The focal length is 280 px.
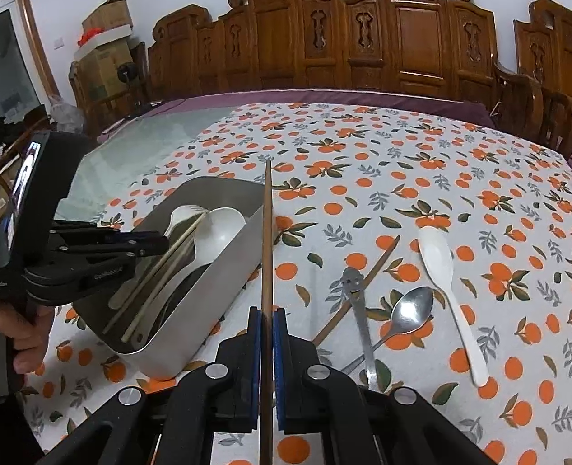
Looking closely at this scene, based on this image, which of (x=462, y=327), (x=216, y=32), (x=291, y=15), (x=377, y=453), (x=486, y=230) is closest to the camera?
(x=377, y=453)

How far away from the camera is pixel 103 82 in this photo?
1410 mm

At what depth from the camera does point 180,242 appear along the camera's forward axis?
0.269 meters

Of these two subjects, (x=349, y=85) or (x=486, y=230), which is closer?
(x=486, y=230)

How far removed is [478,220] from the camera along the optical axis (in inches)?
10.73

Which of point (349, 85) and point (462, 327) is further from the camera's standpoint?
point (349, 85)

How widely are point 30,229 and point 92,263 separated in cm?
5.3

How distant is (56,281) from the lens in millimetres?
114

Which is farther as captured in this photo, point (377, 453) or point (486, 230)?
point (486, 230)

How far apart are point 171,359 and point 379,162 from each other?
36.6cm

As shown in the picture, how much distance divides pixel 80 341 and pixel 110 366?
6.1 centimetres

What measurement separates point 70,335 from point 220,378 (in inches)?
11.08

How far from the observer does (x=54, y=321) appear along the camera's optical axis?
9.58 inches

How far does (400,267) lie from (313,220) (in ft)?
0.365

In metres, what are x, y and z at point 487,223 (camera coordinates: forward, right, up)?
(0.266, 0.240, 0.014)

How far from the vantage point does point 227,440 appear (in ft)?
0.494

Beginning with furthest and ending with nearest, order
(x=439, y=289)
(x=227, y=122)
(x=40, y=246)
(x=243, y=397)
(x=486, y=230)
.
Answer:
(x=227, y=122) > (x=486, y=230) > (x=439, y=289) > (x=40, y=246) > (x=243, y=397)

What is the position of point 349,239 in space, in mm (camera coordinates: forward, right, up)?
(280, 65, -7)

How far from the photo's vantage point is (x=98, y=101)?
4.611ft

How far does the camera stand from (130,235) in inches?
8.52

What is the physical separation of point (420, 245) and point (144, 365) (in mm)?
257

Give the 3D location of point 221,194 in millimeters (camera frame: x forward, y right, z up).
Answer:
(322, -75, 45)

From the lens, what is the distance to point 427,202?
12.04 inches
